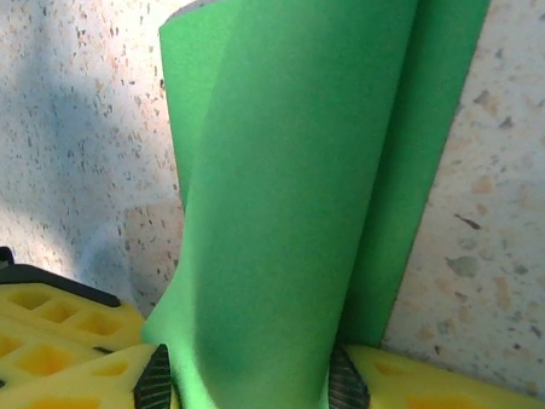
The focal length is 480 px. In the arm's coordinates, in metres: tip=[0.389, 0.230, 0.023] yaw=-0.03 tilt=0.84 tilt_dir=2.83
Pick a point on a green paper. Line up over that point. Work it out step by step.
Green paper: at (291, 142)
Spot straight below the gripper: (250, 368)
Error right in the picture ≈ 0.010 m
Error up in the picture ≈ 0.045 m
Picture right, in the arm's axes = (cos(yaw), sin(yaw)) = (cos(-0.03), sin(-0.03)) = (1.000, -0.030)
Picture up, in the arm's axes = (-sin(yaw), cos(yaw)) = (0.030, 1.000)
Move = error right × picture right + error up × picture up = 0.010 × (1.000, -0.030) + 0.045 × (0.030, 1.000) = (0.011, 0.045) m
Target = tip + move = (0.389, 0.230) + (0.011, 0.045) = (0.400, 0.275) m
Distance to move = √(0.011² + 0.045²) = 0.046 m
Already lined up (within 0.02 m)? 0.046 ≥ 0.02, so no
